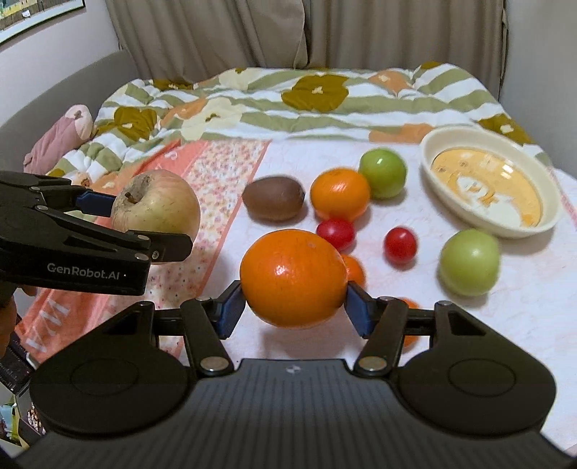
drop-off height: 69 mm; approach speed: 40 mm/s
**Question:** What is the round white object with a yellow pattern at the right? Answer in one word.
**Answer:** Bowl

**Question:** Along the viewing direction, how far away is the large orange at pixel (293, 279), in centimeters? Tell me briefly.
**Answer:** Estimated at 11.5 centimeters.

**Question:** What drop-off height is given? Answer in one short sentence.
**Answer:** The drop-off height is 69 mm.

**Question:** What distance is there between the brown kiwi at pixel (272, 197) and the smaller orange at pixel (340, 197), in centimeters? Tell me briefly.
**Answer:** 6.5 centimeters or so.

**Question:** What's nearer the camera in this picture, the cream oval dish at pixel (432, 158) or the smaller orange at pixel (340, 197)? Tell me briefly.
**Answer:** I'd say the smaller orange.

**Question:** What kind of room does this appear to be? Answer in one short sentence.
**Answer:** It appears to be a bedroom.

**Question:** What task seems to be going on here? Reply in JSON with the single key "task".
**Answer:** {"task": "picking up fruit"}

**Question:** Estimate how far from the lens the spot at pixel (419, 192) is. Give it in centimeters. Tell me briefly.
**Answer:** Roughly 27.8 centimeters.

